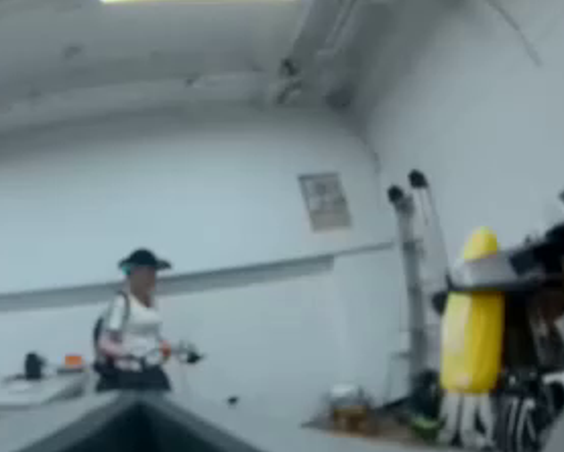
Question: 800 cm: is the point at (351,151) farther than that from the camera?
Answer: no

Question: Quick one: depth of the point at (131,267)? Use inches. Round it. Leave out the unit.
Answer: 65

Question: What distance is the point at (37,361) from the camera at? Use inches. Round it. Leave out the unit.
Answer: 64

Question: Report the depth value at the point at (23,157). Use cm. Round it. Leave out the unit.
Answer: 213

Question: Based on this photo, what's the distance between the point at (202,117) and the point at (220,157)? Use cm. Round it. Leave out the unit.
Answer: 50

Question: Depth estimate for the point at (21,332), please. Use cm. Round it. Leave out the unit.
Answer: 180

